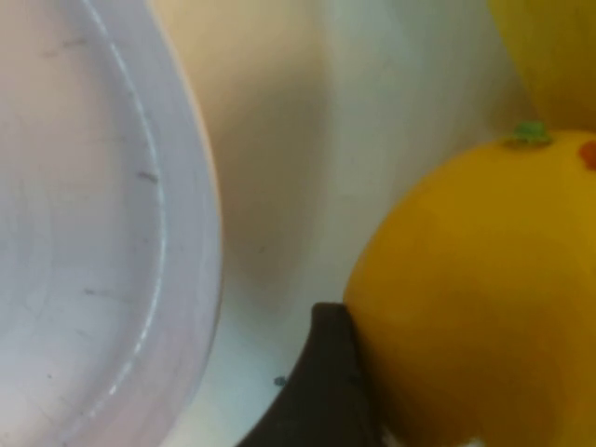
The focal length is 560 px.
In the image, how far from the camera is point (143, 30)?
0.10m

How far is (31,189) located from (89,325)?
1.32 inches

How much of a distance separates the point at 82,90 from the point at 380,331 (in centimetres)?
7.2

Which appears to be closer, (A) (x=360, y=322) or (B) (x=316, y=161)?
(A) (x=360, y=322)

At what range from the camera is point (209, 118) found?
0.12 meters

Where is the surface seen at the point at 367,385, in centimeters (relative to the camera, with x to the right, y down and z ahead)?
(1.2, 2.5, 9.5)

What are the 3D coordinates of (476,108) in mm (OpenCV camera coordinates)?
(39, -27, 122)

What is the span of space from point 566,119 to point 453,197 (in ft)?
0.14

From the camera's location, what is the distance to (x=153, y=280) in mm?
125

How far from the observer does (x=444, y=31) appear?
115 mm

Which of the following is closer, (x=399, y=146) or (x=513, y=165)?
(x=513, y=165)

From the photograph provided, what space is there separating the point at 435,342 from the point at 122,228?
0.233ft

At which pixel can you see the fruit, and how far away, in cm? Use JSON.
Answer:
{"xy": [475, 298], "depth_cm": 7.9}

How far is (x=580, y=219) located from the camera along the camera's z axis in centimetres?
7.6

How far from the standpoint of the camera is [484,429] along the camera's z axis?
0.262ft

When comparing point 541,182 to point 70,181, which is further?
point 70,181

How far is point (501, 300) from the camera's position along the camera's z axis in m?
0.08

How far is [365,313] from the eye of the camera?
0.307 feet
